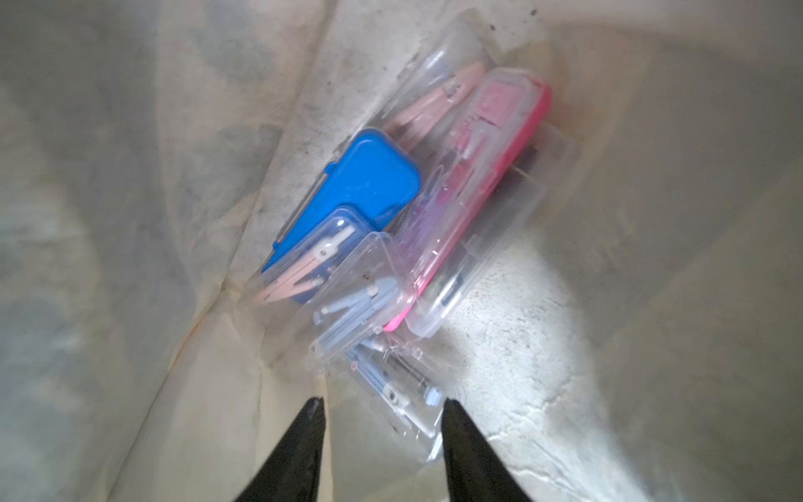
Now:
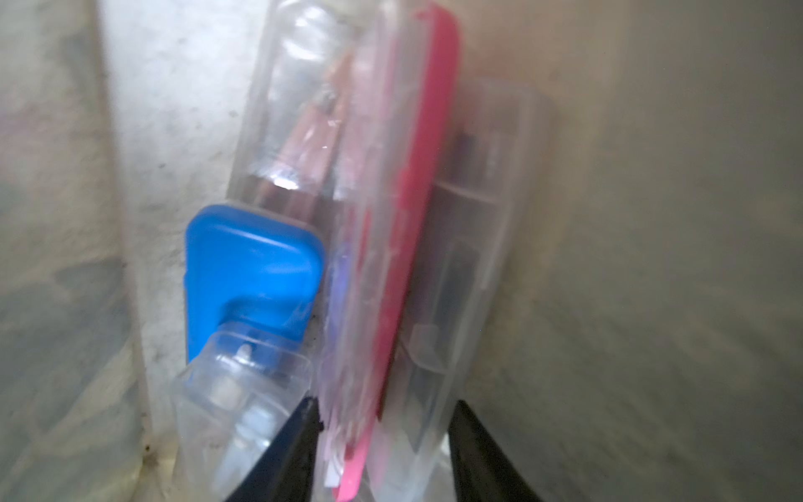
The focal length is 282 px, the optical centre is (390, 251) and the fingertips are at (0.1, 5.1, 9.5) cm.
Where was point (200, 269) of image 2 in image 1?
[349, 165]
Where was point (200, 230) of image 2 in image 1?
[361, 142]
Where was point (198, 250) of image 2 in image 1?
[354, 154]
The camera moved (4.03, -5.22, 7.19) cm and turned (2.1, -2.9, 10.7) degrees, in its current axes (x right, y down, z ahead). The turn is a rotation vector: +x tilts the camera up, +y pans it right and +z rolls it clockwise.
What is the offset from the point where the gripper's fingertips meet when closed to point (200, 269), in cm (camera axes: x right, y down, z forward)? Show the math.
In image 1: (349, 165)
Lens distortion: small
With the camera's turn undone = (349, 165) rotated by (-2.1, 2.9, -10.7) degrees = (350, 184)
Disparity in x = 350 − 200 = 150 px
Pixels from centre = 350 − 390 = -40 px
Depth = (focal length × move right − pixels from centre × move ahead) ÷ disparity = (282 × 4.03 − (-40) × 7.19) ÷ 150 = (1136.46 − (-287.6)) ÷ 150 = 1424.06 ÷ 150 = 9.5 cm
Right of the camera = (x − centre x) × depth ÷ focal length = (200 − 390) × 9.5 ÷ 282 = -6.4 cm
Down from the camera = (y − centre y) × depth ÷ focal length = (269 − 251) × 9.5 ÷ 282 = 0.6 cm
Offset = (right, down, depth) − fingertips = (-6.4, 0.6, 9.5) − (0.1, 5.1, 9.5) = (-6.5, -4.5, 0.0) cm
Between the fingers? no
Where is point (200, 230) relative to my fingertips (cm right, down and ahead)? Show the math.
In image 1: (361, 142)
Lens distortion: small
With the camera's turn undone = (361, 142) rotated by (-2.1, 2.9, -10.7) degrees = (357, 160)
Disparity in x = 357 − 200 = 157 px
Pixels from centre = 357 − 390 = -33 px
Depth = (focal length × move right − pixels from centre × move ahead) ÷ disparity = (282 × 4.03 − (-33) × 7.19) ÷ 157 = (1136.46 − (-237.27)) ÷ 157 = 1373.73 ÷ 157 = 8.7 cm
Right of the camera = (x − centre x) × depth ÷ focal length = (200 − 390) × 8.7 ÷ 282 = -5.9 cm
Down from the camera = (y − centre y) × depth ÷ focal length = (230 − 251) × 8.7 ÷ 282 = -0.6 cm
Offset = (right, down, depth) − fingertips = (-5.9, -0.6, 8.7) − (0.1, 5.1, 9.5) = (-6.0, -5.7, -0.8) cm
Between the fingers? no
